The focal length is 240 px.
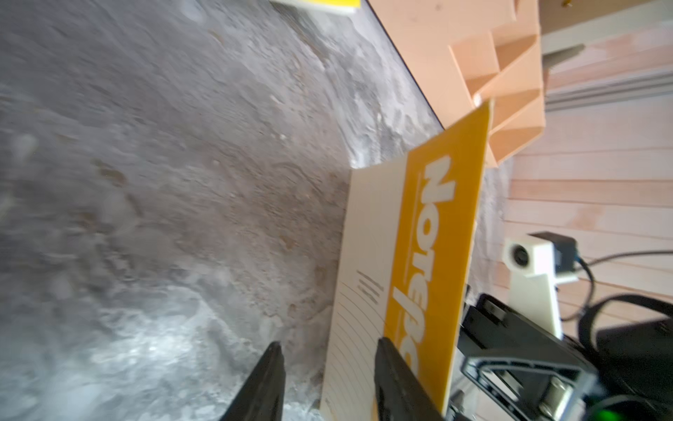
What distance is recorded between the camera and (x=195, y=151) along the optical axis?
119 millimetres

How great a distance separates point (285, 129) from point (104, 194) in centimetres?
9.6

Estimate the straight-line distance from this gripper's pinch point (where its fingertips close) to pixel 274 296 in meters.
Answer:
0.075

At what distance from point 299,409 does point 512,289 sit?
0.737 feet

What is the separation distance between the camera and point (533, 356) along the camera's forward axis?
175 millimetres

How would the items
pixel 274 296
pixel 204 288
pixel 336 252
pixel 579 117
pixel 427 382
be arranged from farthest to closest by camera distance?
pixel 579 117 > pixel 336 252 > pixel 274 296 > pixel 204 288 > pixel 427 382

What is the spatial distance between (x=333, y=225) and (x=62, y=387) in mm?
159

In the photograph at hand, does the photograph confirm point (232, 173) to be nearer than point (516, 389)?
Yes

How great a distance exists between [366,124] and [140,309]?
0.194 metres

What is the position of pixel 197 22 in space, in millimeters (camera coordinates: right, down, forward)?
(-64, -87, 114)

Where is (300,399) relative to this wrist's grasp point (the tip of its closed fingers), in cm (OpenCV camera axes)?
(-2.4, 8.6, 9.2)

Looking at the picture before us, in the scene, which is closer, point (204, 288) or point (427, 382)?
point (427, 382)

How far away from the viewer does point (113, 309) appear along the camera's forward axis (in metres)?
0.103

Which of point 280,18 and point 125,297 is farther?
point 280,18

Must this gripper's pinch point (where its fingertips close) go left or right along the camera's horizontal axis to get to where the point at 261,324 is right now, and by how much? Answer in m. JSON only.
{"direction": "left", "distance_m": 0.045}

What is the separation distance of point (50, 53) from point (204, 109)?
1.99 inches

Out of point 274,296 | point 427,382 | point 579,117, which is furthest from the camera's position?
point 579,117

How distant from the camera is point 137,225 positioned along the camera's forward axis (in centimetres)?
10.6

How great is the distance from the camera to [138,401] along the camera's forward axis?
11.2cm

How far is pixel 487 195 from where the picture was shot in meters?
0.525

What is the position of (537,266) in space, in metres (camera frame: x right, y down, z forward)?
(0.181, 0.042, 0.206)

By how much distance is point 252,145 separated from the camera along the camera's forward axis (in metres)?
0.139

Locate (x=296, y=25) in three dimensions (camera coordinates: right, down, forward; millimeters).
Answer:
(-22, -113, 151)

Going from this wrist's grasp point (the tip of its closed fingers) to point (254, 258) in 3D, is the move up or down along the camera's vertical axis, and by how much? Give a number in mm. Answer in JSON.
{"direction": "up", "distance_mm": 26}

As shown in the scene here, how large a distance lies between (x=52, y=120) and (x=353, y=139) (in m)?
0.167

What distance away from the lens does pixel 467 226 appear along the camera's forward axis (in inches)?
3.21

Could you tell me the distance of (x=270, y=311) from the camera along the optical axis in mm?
159
